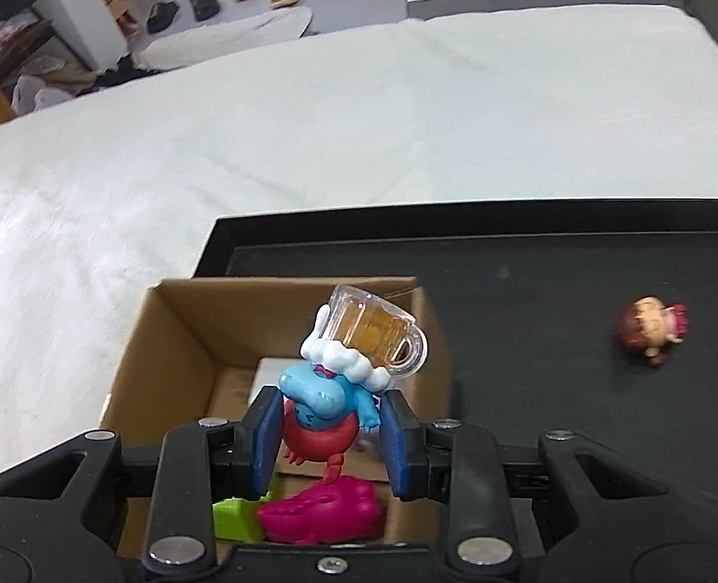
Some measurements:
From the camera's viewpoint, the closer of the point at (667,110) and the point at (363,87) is the point at (667,110).
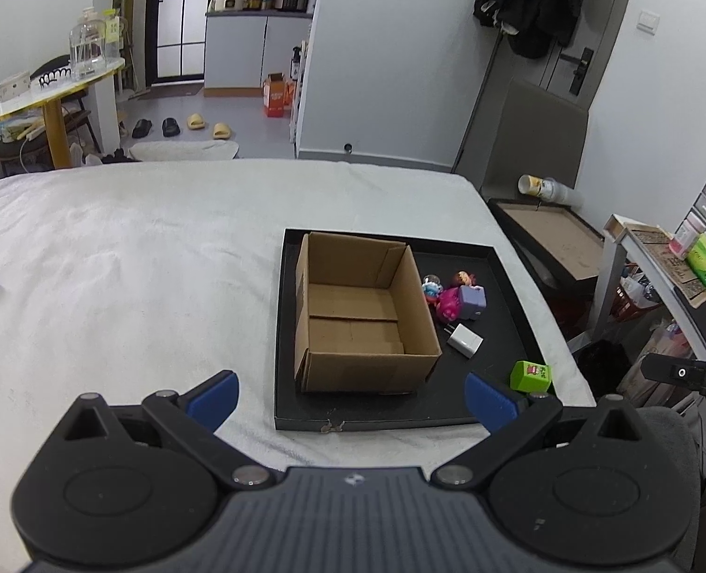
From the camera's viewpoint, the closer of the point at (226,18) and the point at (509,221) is the point at (509,221).
